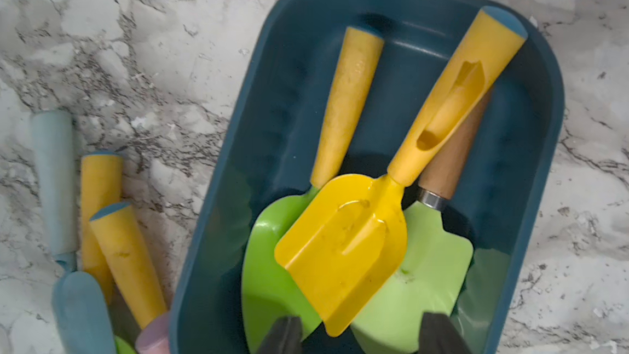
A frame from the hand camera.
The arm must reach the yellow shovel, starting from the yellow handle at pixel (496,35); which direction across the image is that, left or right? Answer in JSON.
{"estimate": "left"}
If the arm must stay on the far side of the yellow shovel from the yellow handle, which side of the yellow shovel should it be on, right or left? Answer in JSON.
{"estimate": "left"}
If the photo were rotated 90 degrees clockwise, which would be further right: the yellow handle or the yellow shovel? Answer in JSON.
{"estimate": "the yellow handle"}
